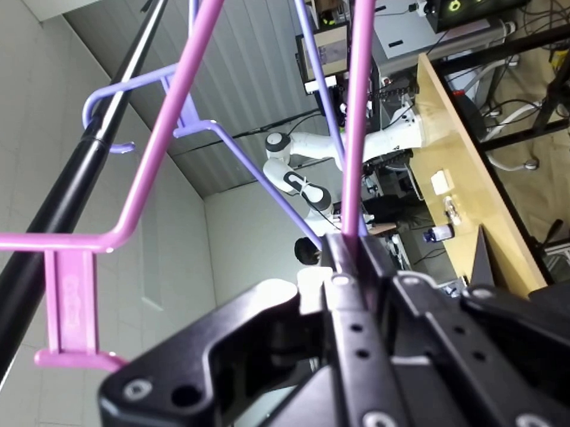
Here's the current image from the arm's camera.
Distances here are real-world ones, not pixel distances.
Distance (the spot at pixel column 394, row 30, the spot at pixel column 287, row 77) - 1.8 m
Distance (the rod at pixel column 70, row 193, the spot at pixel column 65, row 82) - 3.3 m
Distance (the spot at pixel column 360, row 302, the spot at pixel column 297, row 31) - 4.1 m
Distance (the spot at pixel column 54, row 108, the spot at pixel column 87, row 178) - 3.0 m
